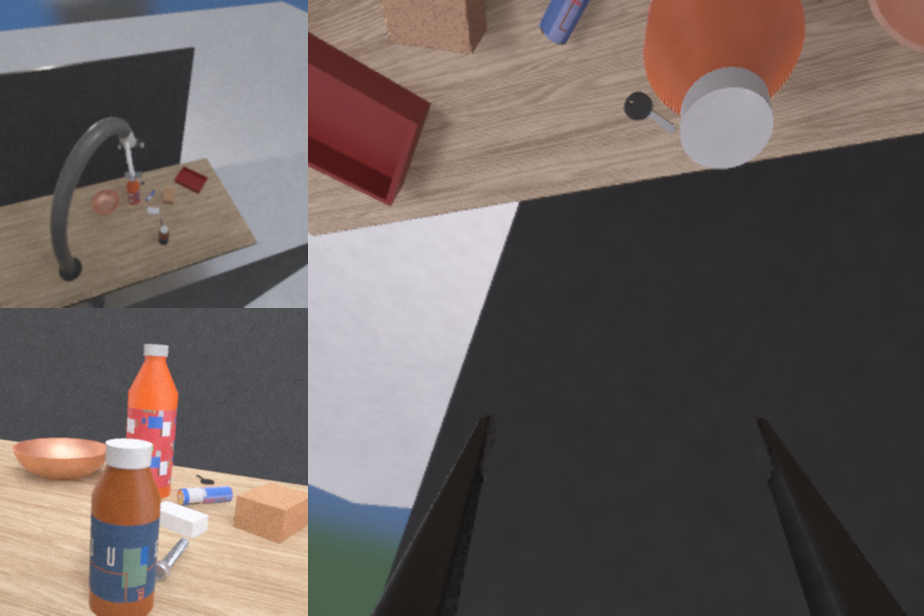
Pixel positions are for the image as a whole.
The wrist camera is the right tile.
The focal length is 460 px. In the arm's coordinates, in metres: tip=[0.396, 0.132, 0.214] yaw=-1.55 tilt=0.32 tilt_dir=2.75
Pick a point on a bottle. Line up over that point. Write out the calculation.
Bottle: at (722, 57)
Going straight down, the gripper lands at: (664, 12)
Error right in the image ≈ 0.020 m
Error up in the image ≈ 0.051 m (as if seen from straight overhead; perspective puts the point's pixel below the landing spot)
Image right, in the arm's axes = (cos(yaw), sin(yaw)) = (cos(-1.55), sin(-1.55)) = (0.021, -1.000)
Image up, in the arm's axes = (-sin(yaw), cos(yaw)) = (1.000, 0.021)
Move = error right * image right + error up * image up = 0.020 * (0.021, -1.000) + 0.051 * (1.000, 0.021) = (0.051, -0.019) m
Target = tip + move = (0.396, 0.132) + (0.051, -0.019) = (0.447, 0.113) m
Length of the move = sqrt(0.051^2 + (-0.019)^2) = 0.054 m
Already lined up (within 0.02 m)? 0.054 >= 0.02, so no
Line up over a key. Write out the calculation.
Key: at (645, 110)
Going straight down, the gripper lands at: (664, 12)
Error right in the image ≈ -0.004 m
Error up in the image ≈ -0.066 m
Image right, in the arm's axes = (cos(yaw), sin(yaw)) = (cos(-1.55), sin(-1.55)) = (0.021, -1.000)
Image up, in the arm's axes = (-sin(yaw), cos(yaw)) = (1.000, 0.021)
Move = error right * image right + error up * image up = -0.004 * (0.021, -1.000) + (-0.066) * (1.000, 0.021) = (-0.066, 0.003) m
Target = tip + move = (0.396, 0.132) + (-0.066, 0.003) = (0.330, 0.135) m
Length of the move = sqrt((-0.066)^2 + 0.003^2) = 0.066 m
Already lined up (within 0.02 m)? 0.066 >= 0.02, so no
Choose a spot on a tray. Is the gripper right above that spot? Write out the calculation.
Tray: at (311, 103)
Going straight down, the gripper lands at: (664, 12)
Error right in the image ≈ -0.286 m
Error up in the image ≈ -0.085 m
Image right, in the arm's axes = (cos(yaw), sin(yaw)) = (cos(-1.55), sin(-1.55)) = (0.021, -1.000)
Image up, in the arm's axes = (-sin(yaw), cos(yaw)) = (1.000, 0.021)
Move = error right * image right + error up * image up = -0.286 * (0.021, -1.000) + (-0.085) * (1.000, 0.021) = (-0.091, 0.284) m
Target = tip + move = (0.396, 0.132) + (-0.091, 0.284) = (0.305, 0.416) m
Length of the move = sqrt((-0.091)^2 + 0.284^2) = 0.298 m
Lined up (within 0.02 m)? 0.298 >= 0.02, so no
